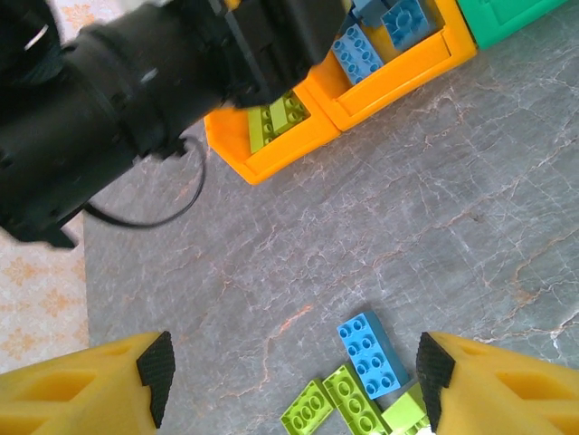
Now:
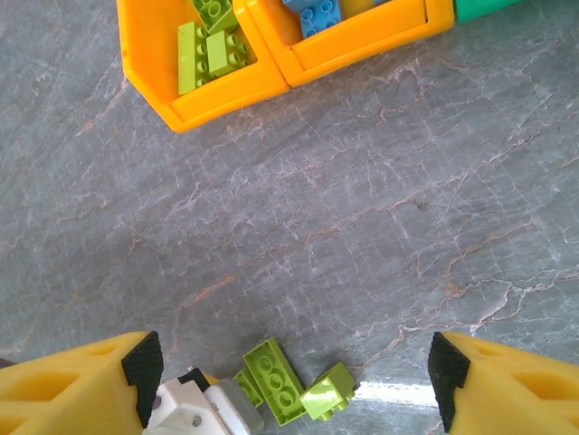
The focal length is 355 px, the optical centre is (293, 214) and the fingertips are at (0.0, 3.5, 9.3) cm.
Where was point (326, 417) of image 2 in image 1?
[410, 433]
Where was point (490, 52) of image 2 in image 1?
[520, 67]
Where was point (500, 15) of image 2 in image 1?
[523, 35]
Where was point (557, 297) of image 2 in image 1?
out of view
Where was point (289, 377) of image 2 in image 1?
[367, 401]
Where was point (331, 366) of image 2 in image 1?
[411, 385]
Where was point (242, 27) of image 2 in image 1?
[295, 92]
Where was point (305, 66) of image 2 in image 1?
[351, 112]
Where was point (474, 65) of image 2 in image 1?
[507, 82]
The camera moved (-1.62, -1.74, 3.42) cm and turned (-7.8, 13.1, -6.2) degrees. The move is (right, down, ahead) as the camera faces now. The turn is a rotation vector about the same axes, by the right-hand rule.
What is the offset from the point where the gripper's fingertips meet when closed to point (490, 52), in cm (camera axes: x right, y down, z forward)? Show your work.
Same point in image 1: (520, 67)
Lens distortion: small
Corrected for the turn = (520, 67) rotated by (7.8, -13.1, 6.2) degrees = (444, 48)
Disparity in x = 444 − 490 = -46 px
Pixels from centre = 444 − 293 = 151 px
Depth = (focal length × move right − pixels from centre × move ahead) / disparity = (355 × (-1.62) − 151 × 3.42) / (-46) = (-575.1 − 516.42) / (-46) = -1091.52 / (-46) = 23.7 cm
Right of the camera ≈ 13.4 cm
Down from the camera ≈ -11.0 cm
Offset = (right, down, depth) − fingertips = (13.4, -11.0, 23.7) − (0.0, 3.5, 9.3) = (13.4, -14.5, 14.4) cm
If I closed now, would that point be between the fingertips? no
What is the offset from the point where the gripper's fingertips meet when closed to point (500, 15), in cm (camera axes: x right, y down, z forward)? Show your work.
Same point in image 1: (523, 35)
Lens distortion: small
Corrected for the turn = (523, 35) rotated by (7.8, -13.1, 6.2) degrees = (452, 17)
Disparity in x = 452 − 500 = -48 px
Pixels from centre = 452 − 293 = 159 px
Depth = (focal length × move right − pixels from centre × move ahead) / disparity = (355 × (-1.62) − 159 × 3.42) / (-48) = (-575.1 − 543.78) / (-48) = -1118.88 / (-48) = 23.3 cm
Right of the camera ≈ 13.8 cm
Down from the camera ≈ -13.2 cm
Offset = (right, down, depth) − fingertips = (13.8, -13.2, 23.3) − (0.0, 3.5, 9.3) = (13.8, -16.7, 14.0) cm
If I closed now, would that point be between the fingertips? no
